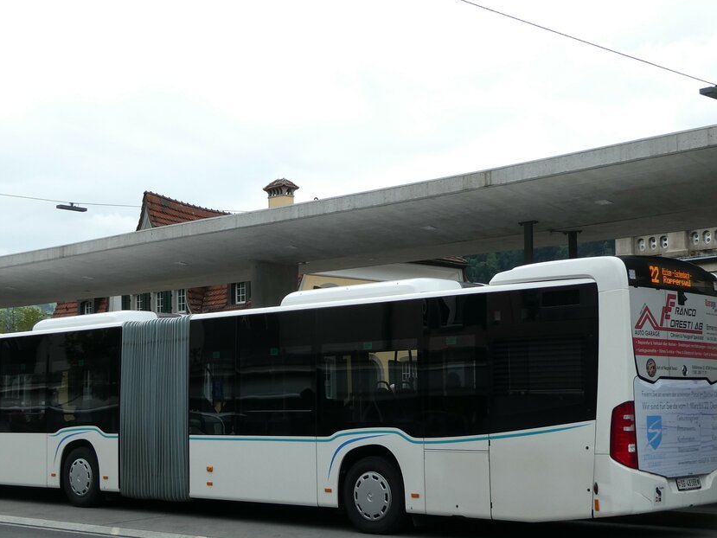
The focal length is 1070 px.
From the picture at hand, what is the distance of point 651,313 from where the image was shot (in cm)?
1173

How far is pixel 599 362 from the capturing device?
37.4 feet

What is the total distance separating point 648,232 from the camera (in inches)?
839

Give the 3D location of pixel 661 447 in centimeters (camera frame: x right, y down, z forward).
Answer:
(323, 191, 1157)

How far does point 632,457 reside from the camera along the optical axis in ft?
36.8

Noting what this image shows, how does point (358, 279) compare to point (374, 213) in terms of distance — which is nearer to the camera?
point (374, 213)

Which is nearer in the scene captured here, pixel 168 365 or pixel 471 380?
pixel 471 380

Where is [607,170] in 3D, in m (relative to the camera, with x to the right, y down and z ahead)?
(3.50, -1.38, 15.33)

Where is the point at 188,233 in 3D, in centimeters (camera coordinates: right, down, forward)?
(-328, -68, 2065)

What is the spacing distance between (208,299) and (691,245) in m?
23.6

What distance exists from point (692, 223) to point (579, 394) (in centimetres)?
1006

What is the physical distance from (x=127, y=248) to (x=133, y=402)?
20.8 ft

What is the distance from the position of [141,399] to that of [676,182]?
28.7 ft

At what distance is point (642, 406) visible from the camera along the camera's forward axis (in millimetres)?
11379

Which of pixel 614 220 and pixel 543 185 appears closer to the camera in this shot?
pixel 543 185

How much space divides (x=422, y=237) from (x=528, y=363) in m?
9.28

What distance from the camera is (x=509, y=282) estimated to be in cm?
1237

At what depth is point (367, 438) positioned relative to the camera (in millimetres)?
13335

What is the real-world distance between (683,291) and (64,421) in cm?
1036

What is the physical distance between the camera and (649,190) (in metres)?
16.8

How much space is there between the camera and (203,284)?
95.9 feet

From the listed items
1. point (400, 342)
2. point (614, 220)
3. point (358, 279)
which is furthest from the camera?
point (358, 279)

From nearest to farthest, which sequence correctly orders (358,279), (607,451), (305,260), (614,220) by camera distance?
(607,451)
(614,220)
(305,260)
(358,279)
